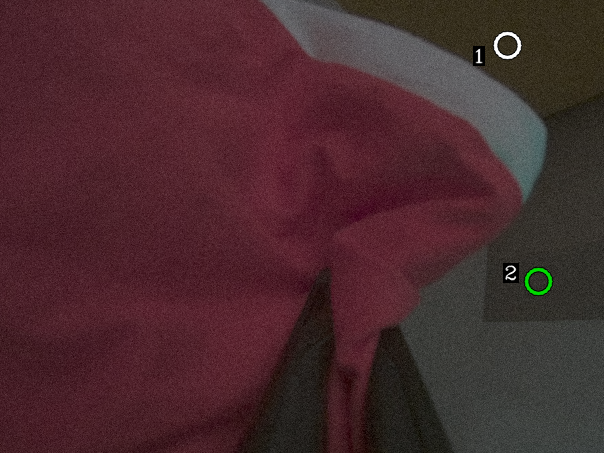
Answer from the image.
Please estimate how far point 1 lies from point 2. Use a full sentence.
The vector from point 1 to point 2 has a length of 28.2 centimeters.
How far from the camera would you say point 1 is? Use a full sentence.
The image puts point 1 at a depth of 33.9 centimeters.
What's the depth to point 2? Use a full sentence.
From the lens, point 2 is about 39.9 centimeters away.
